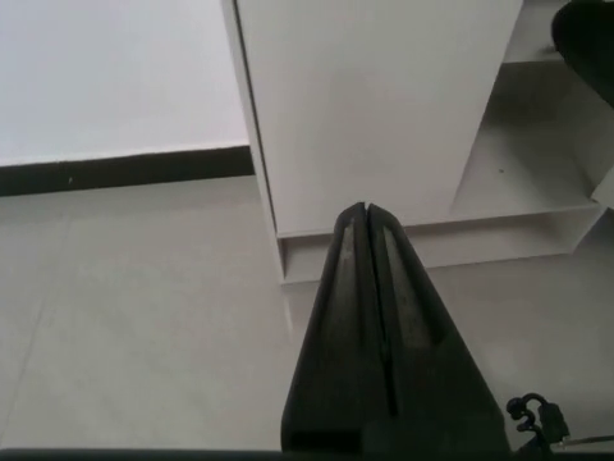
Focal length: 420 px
[request] How far is the point at (100, 237) from me, looking through this camera?
[reply] 24.3 inches
[request] Could you estimate how far the floor near (117, 320) is from the camera?
[reply] 21.4 inches
[request] Could you figure out which of the point at (97, 141) and the point at (456, 206) is farther away?
[reply] the point at (97, 141)
[request] Roughly how far is the floor near (117, 320) from the point at (456, 206) in the actual scene?
[reply] 17.4 inches
